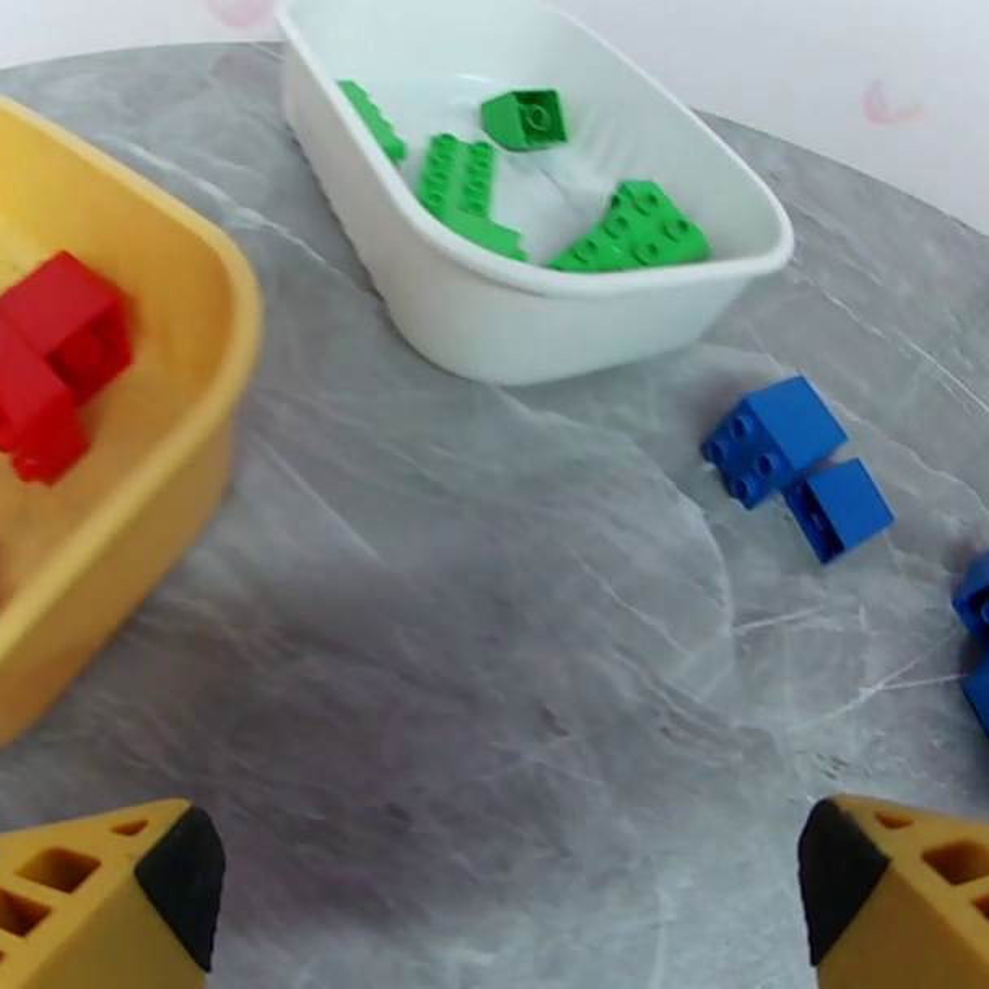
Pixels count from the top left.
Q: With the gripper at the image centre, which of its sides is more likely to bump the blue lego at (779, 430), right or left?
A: right
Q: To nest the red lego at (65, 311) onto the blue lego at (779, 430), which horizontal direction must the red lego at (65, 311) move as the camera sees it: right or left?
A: right
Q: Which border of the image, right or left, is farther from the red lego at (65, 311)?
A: right
